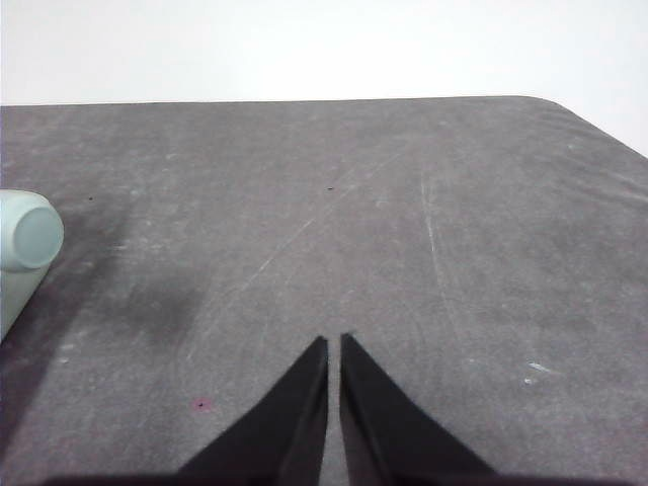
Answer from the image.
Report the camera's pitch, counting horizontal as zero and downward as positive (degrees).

Roughly 34°.

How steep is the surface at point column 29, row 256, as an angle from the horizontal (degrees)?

Roughly 88°.

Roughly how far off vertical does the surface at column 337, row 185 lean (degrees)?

Roughly 90°.

